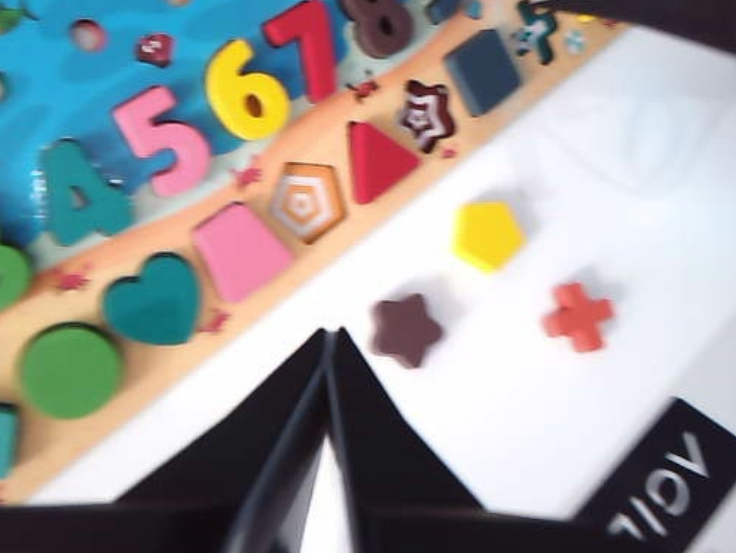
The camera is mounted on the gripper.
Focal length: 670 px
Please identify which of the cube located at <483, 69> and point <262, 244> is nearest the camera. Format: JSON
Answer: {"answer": "point <262, 244>"}
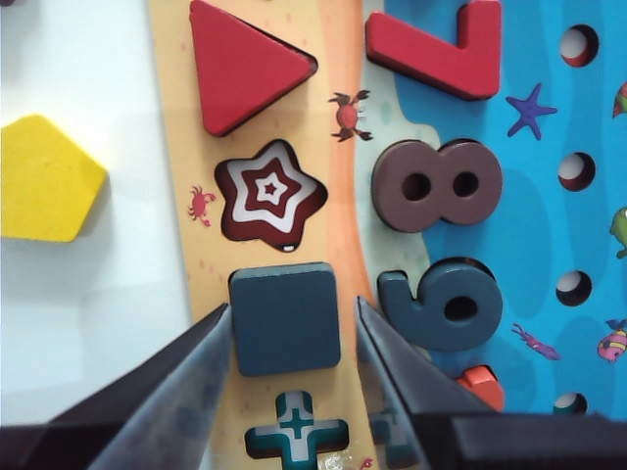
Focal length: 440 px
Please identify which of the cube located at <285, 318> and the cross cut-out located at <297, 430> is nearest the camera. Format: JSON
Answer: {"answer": "cube"}
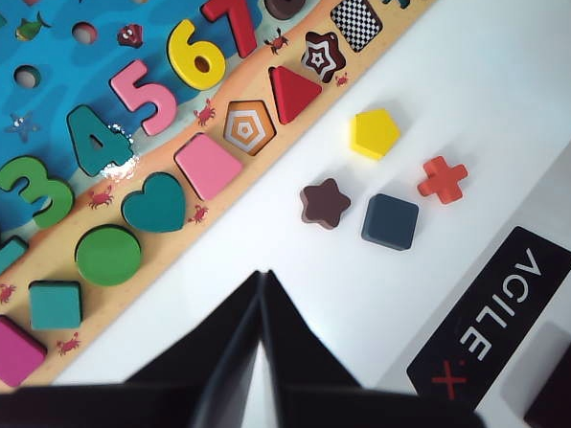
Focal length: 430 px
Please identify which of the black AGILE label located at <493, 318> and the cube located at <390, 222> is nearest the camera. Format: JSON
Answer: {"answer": "cube"}
